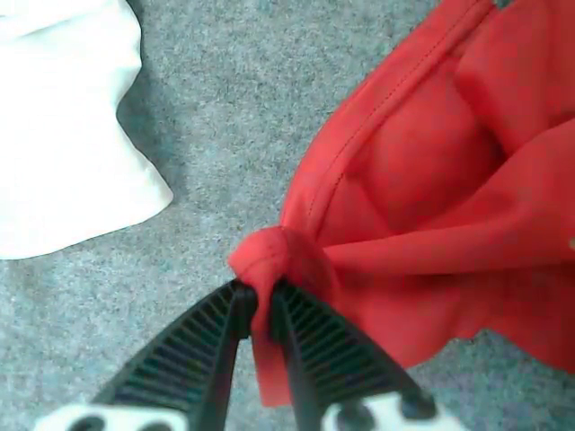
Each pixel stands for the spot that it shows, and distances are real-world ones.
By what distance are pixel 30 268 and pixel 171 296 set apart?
0.076m

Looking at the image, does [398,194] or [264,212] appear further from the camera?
[264,212]

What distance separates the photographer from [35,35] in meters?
0.186

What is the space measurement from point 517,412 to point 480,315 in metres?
0.056

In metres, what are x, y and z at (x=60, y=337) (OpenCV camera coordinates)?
(-0.115, 0.062, 0.208)

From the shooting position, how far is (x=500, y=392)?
7.05 inches

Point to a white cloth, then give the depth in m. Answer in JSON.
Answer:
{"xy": [64, 135], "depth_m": 0.173}

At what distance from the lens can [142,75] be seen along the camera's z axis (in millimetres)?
195

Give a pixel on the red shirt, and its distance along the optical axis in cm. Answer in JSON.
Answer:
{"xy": [431, 180], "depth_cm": 15.9}

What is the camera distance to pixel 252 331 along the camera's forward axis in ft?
0.422

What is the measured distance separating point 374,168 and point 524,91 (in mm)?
60

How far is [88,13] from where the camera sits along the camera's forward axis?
0.180m

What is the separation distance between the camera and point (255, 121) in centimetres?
18.8

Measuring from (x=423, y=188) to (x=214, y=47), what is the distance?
114 millimetres

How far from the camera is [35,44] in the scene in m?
0.185

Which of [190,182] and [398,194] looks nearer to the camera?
[398,194]

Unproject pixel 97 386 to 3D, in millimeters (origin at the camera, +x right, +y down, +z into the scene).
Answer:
(-96, 87, 207)

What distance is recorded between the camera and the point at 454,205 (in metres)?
0.160
